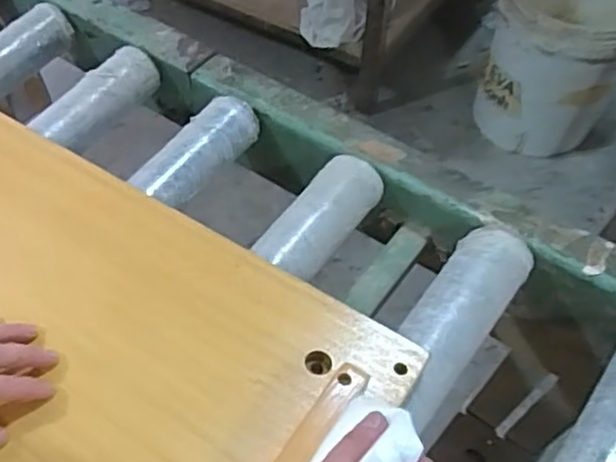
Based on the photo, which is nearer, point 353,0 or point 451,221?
point 451,221

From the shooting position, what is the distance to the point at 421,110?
1744 millimetres

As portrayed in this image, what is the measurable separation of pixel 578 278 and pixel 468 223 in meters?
0.10

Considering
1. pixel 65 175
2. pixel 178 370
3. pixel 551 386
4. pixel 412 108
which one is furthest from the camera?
pixel 412 108

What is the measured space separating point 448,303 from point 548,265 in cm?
10.8

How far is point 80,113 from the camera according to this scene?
2.252 ft

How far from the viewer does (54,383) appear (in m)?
0.46

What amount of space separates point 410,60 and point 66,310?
1479 mm

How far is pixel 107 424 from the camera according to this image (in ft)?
1.46

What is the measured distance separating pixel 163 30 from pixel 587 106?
107.0 centimetres

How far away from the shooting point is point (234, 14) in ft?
5.92

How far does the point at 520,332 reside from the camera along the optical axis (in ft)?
2.27

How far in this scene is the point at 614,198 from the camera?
1.60m

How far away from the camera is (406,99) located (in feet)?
5.87

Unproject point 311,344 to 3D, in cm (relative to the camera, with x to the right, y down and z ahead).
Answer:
(0.0, 8.8, 49.7)

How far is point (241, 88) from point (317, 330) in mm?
325

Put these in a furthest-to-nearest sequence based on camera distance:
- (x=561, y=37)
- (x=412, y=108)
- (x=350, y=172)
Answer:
(x=412, y=108) → (x=561, y=37) → (x=350, y=172)

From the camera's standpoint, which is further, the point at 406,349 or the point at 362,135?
the point at 362,135

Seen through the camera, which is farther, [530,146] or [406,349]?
[530,146]

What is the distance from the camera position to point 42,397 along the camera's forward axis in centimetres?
44.1

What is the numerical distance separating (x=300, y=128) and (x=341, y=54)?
1035 mm

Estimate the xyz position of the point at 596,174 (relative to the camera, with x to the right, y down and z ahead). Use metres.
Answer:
(0.637, -0.122, 1.619)

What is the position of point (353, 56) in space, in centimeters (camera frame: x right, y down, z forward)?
(9.6, -41.7, 163.6)
